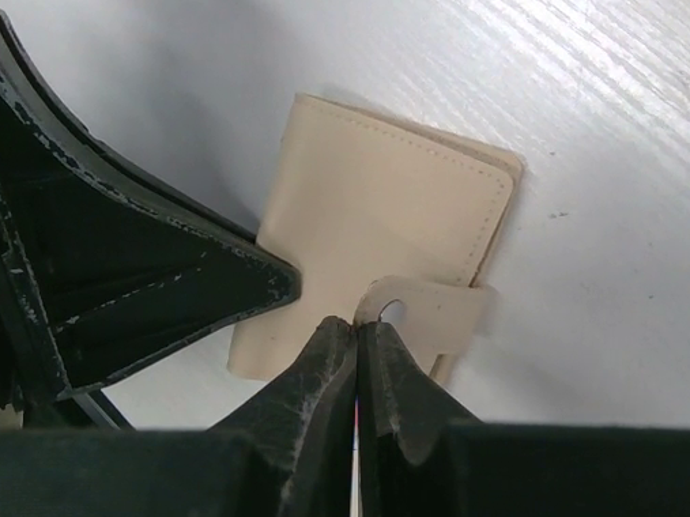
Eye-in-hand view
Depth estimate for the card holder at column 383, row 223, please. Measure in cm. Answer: 19.5 centimeters from the camera.
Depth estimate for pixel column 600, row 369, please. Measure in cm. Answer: 18.4 centimeters from the camera.
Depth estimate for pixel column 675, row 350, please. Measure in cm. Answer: 17.5 centimeters from the camera.
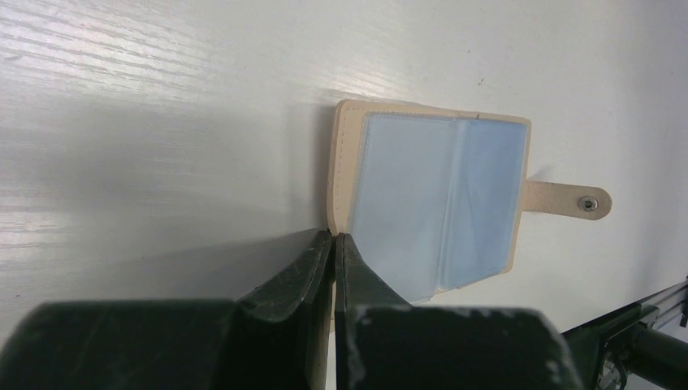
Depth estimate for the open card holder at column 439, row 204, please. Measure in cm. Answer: 18.6 centimeters from the camera.
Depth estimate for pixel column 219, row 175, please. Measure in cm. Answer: 12.7 centimeters from the camera.
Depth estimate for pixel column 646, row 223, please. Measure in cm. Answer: 41.3 centimeters from the camera.
